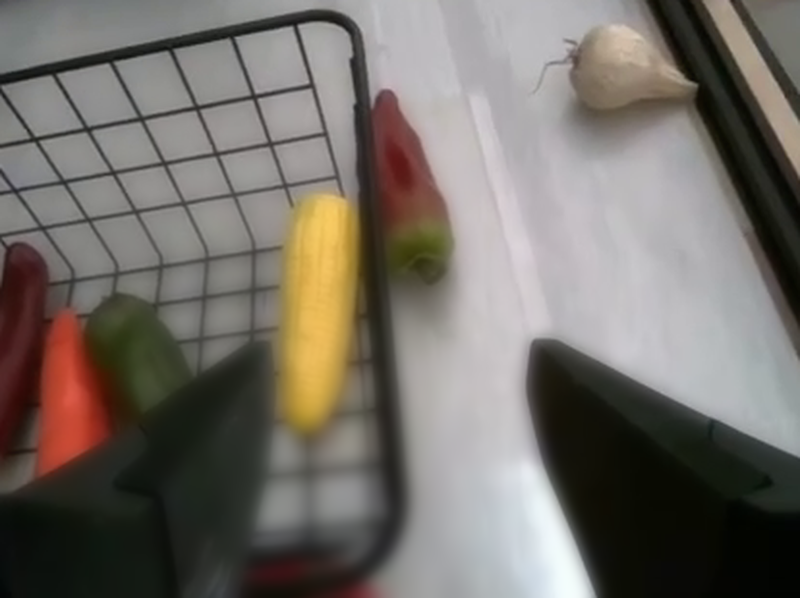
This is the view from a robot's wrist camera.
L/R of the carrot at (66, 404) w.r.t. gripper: left
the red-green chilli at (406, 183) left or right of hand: right
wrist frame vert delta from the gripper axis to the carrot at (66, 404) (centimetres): down 11
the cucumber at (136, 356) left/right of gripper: left
